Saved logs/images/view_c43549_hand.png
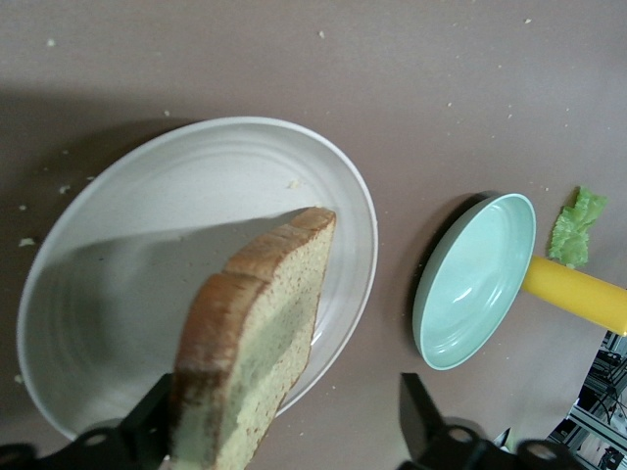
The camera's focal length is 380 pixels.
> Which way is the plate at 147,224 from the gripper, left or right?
left
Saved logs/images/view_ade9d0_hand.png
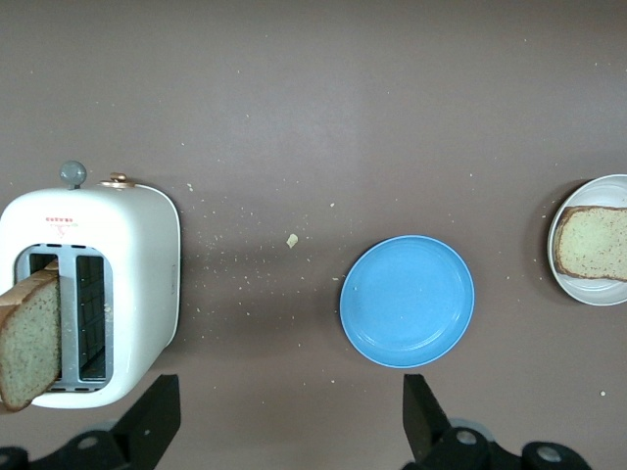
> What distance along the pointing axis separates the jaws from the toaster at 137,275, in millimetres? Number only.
210
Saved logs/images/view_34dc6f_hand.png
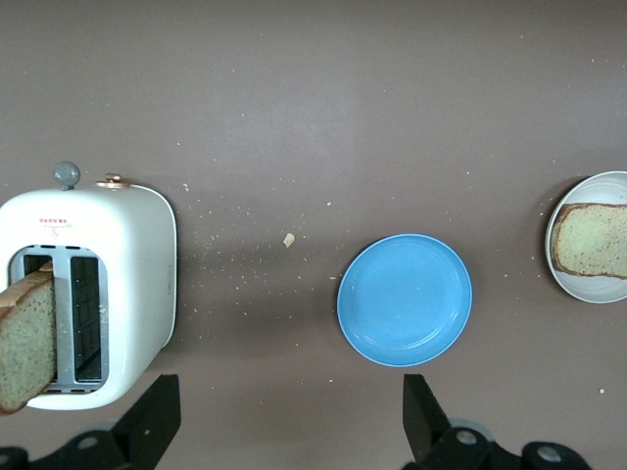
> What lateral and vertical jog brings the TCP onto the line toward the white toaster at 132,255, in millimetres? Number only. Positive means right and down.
(-171, -28)
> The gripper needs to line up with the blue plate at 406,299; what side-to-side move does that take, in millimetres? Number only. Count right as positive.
141
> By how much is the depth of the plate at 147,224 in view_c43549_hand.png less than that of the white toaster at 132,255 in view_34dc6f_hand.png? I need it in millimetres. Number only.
195
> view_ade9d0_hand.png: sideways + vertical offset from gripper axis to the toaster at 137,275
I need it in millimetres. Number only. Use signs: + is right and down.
(-167, -8)
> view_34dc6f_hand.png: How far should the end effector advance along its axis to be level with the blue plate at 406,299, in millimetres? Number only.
393
